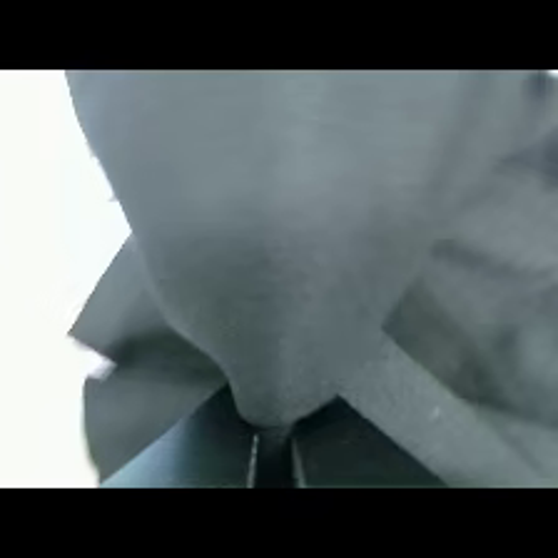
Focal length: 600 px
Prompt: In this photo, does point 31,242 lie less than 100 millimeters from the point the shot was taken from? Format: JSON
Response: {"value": false}

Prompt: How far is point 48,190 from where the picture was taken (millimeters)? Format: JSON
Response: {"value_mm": 277}

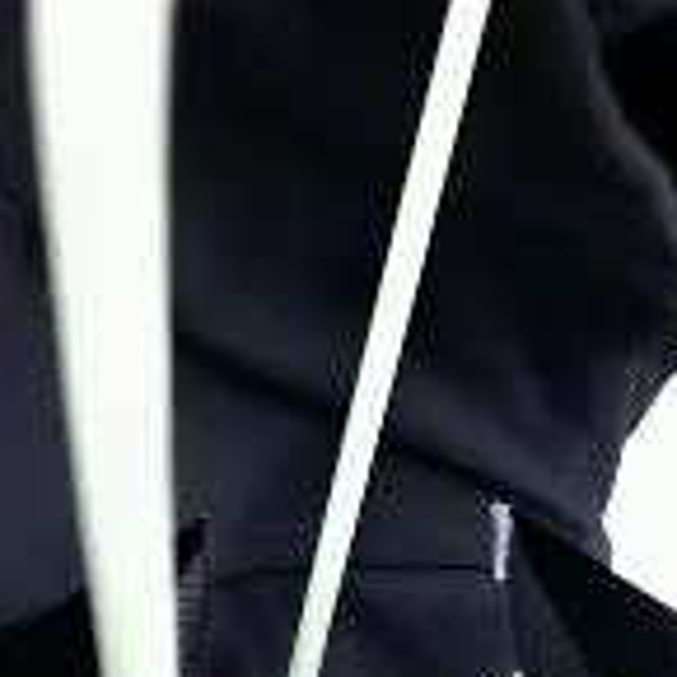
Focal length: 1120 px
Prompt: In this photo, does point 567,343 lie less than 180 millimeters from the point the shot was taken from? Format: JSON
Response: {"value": false}

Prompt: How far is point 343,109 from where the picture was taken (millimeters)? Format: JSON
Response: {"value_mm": 271}

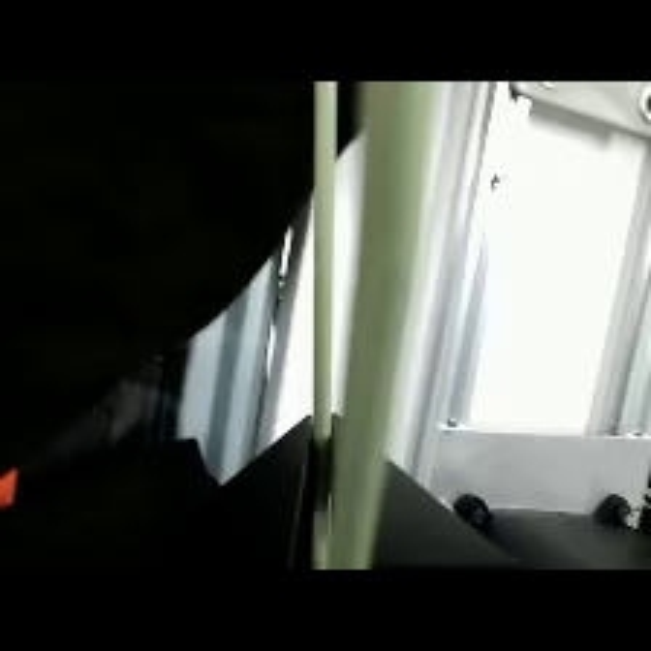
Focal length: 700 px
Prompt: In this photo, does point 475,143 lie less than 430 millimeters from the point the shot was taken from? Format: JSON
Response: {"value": true}

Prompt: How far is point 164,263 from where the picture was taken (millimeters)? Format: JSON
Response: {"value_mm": 258}

